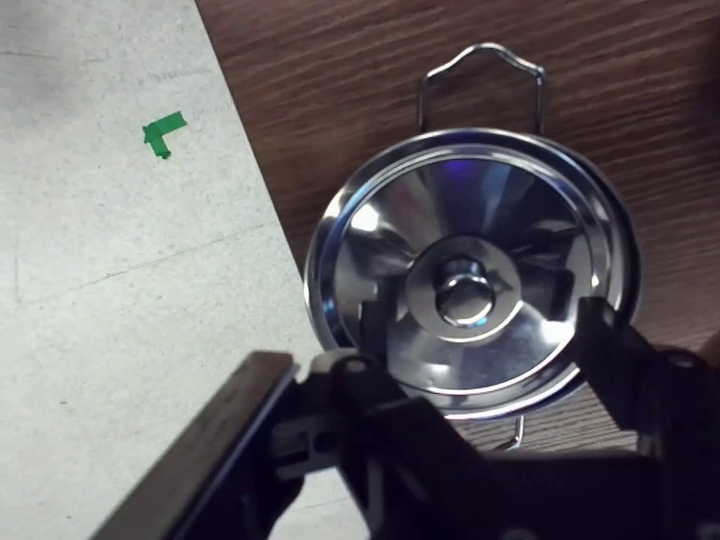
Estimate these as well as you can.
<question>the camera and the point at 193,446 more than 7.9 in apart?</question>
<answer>No</answer>
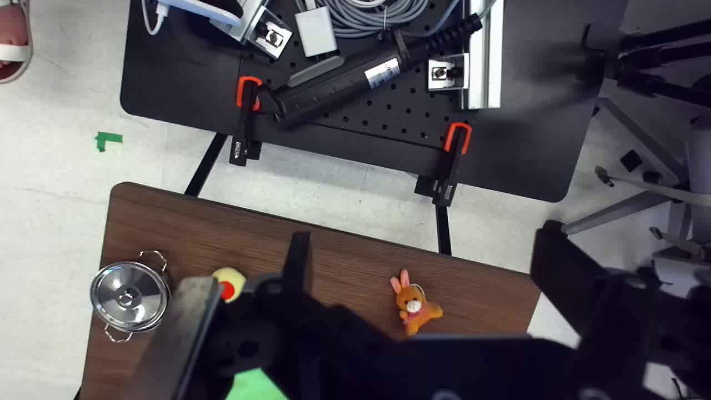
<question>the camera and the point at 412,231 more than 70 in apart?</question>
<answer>No</answer>
